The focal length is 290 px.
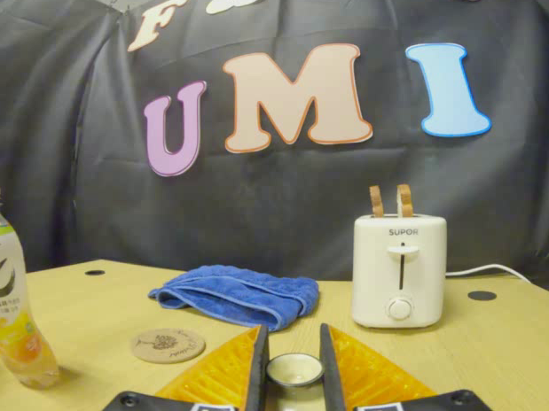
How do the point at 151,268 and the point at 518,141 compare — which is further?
the point at 151,268

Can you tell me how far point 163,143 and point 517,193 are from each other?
1.062 meters

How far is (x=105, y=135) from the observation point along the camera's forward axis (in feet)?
3.032

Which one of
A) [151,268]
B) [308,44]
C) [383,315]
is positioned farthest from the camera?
[151,268]

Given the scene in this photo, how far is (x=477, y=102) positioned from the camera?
541 millimetres

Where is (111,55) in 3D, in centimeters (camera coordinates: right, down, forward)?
(-76.1, -77.7, 96.2)

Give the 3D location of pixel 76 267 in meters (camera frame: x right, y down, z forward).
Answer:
(-0.647, 0.217, 0.734)

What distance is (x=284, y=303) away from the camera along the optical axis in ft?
1.406

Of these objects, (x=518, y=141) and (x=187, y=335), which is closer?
(x=187, y=335)

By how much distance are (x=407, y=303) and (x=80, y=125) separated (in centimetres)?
122.2

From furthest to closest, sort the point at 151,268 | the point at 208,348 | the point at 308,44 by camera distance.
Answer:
the point at 151,268, the point at 308,44, the point at 208,348

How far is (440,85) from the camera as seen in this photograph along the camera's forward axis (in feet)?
1.903

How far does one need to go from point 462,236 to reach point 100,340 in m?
0.761

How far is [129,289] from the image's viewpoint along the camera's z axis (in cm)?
56.7

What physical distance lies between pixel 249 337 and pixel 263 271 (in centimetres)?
66.5

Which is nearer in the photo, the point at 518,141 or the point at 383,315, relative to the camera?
the point at 383,315

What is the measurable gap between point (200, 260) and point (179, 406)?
2.696 feet

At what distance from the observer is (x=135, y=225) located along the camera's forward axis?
36.65 inches

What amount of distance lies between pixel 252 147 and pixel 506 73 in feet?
2.519

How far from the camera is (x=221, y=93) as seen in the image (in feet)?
2.608

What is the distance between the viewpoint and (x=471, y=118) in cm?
55.3

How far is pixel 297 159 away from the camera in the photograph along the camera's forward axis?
73.0cm

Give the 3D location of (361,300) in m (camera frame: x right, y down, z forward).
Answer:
(0.126, 0.159, 0.379)
